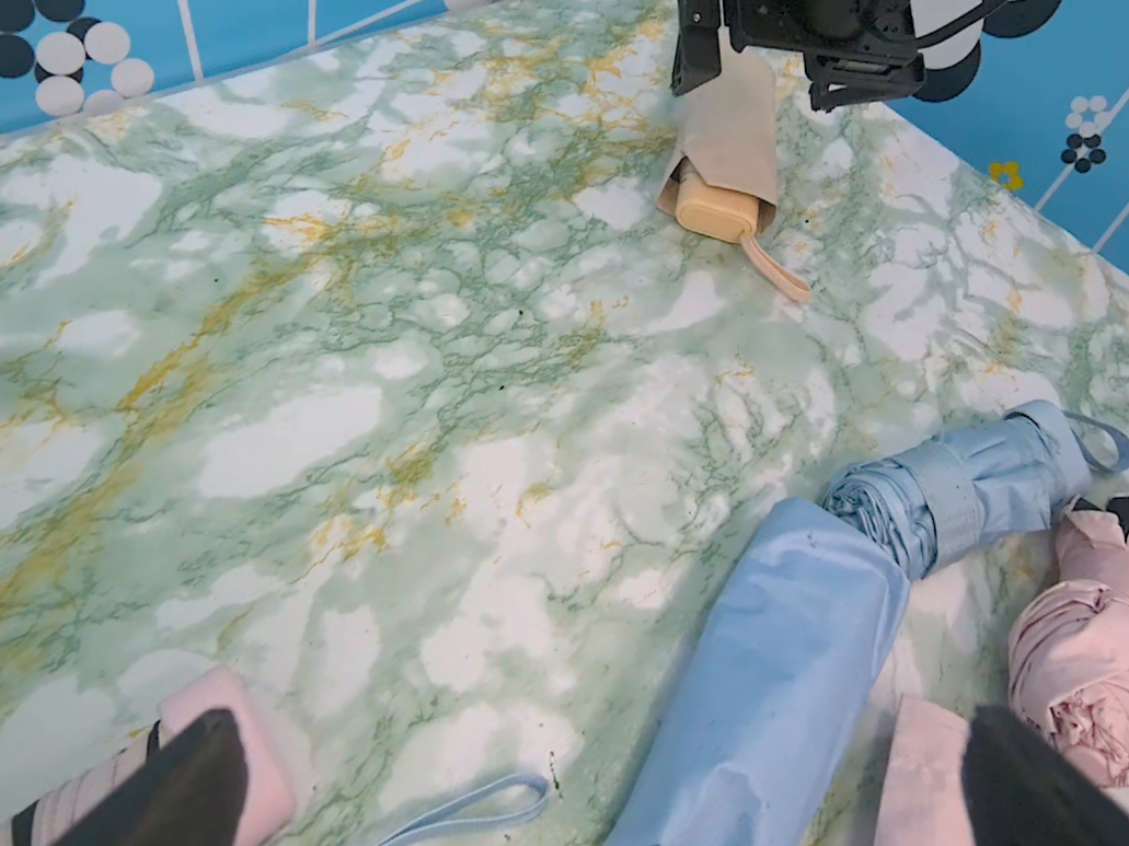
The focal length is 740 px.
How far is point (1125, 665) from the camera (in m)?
0.299
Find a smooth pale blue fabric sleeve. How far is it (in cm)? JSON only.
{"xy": [798, 632], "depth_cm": 29.6}
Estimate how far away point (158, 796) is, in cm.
7.8
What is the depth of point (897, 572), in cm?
33.0
